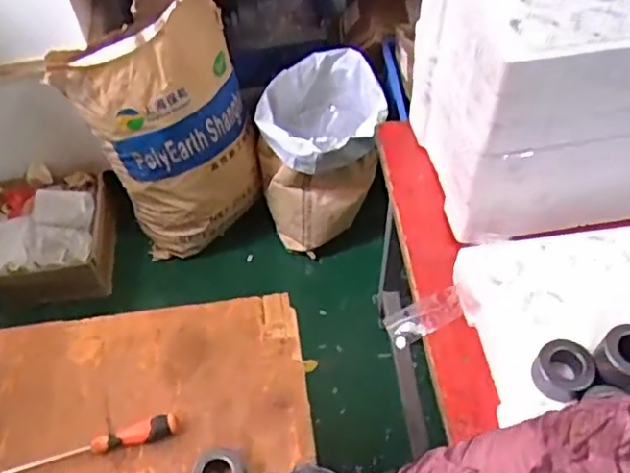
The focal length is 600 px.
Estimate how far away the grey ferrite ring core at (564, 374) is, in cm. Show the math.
Edge pixels: (531, 370), (596, 370)
Physical span: about 7.4 cm
Span in pixels = 596 - 531 = 65 px
Distance = focal length * physical span / span in pixels = 600 * 7.4 / 65 = 68.3 cm
